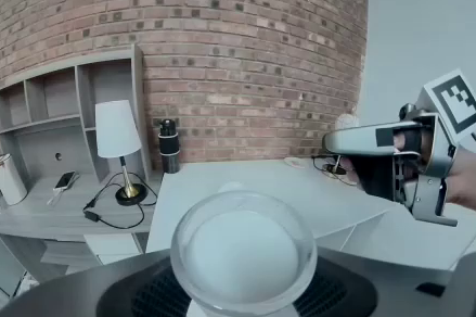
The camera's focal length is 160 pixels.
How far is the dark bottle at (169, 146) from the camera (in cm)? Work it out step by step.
True size ≈ 25.3 cm
Opposite edges: (169, 118), (169, 173)
Apparent size = 173 − 118 = 55 px
Distance = focal length × true size / apparent size = 160 × 25.3 / 55 = 73.6 cm
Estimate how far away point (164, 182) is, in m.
0.685
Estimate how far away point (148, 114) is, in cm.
71.5
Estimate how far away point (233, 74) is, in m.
0.744
